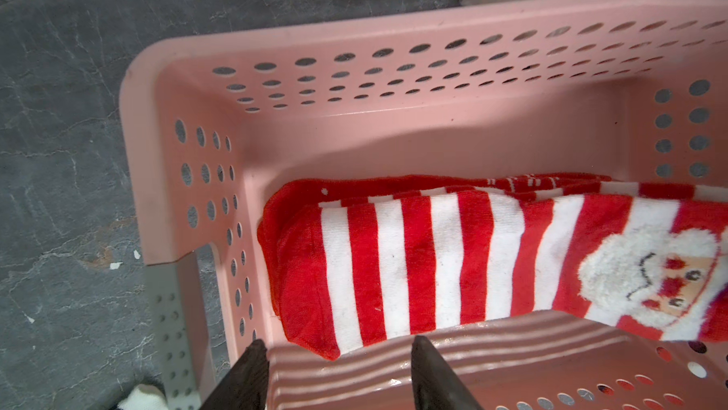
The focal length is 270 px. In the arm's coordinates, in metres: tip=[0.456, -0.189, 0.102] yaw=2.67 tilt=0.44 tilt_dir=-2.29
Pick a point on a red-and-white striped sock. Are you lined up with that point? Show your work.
Red-and-white striped sock: at (398, 256)
Where the gripper would land: (329, 302)
Gap right in the image ~ 0.036 m
Gap up in the image ~ 0.022 m
Image right, in the arm's axes = (cos(yaw), sin(yaw)) = (cos(2.67), sin(2.67)) = (-0.891, 0.454)
Image up, in the arm's axes = (-sin(yaw), cos(yaw)) = (-0.454, -0.891)
Move = gap right * image right + gap up * image up = 0.036 * (-0.891, 0.454) + 0.022 * (-0.454, -0.891) = (-0.042, -0.003) m
Goal = tip + move = (0.456, -0.189) + (-0.042, -0.003) = (0.414, -0.192) m
Length of the move = sqrt((-0.042)**2 + (-0.003)**2) = 0.042 m
Lined up (within 0.02 m)? 0.042 >= 0.02, so no
